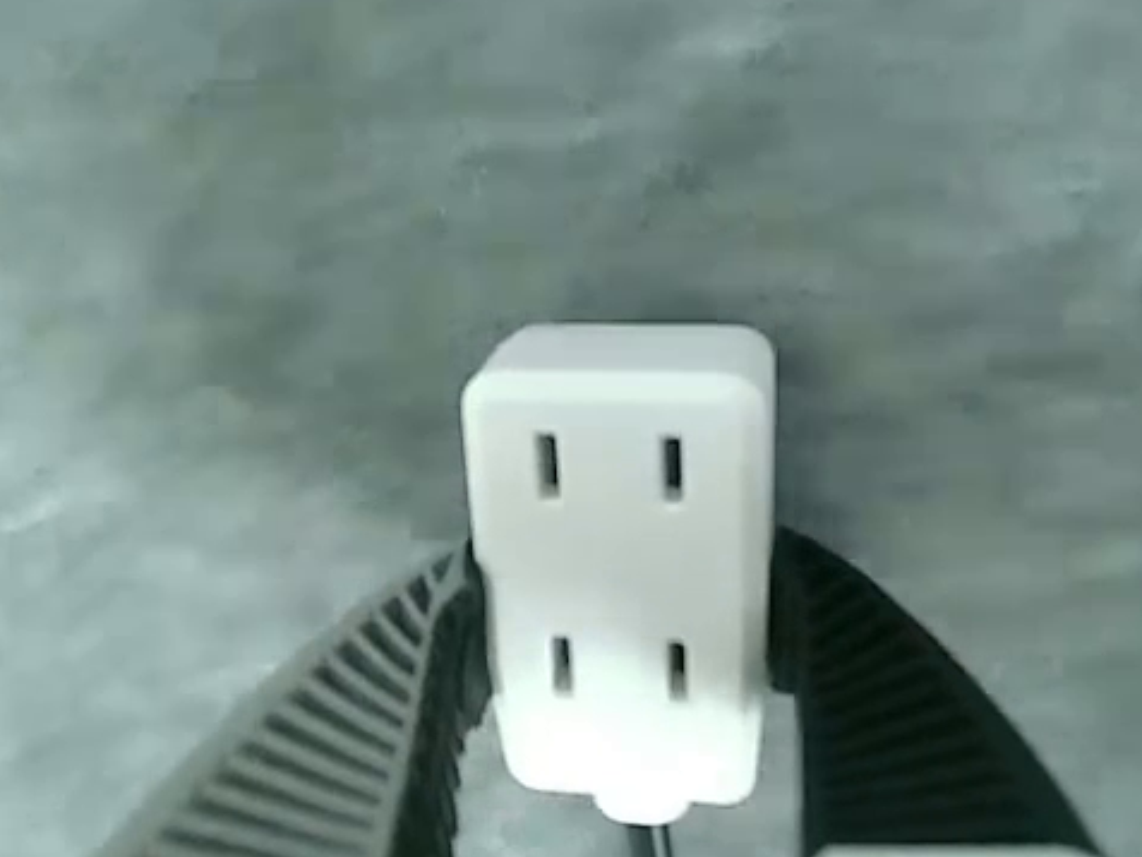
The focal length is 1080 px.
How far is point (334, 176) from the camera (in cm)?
11.9
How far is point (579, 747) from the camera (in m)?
0.12
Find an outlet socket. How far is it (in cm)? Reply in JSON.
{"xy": [617, 440], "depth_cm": 10.4}
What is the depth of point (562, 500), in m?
0.11
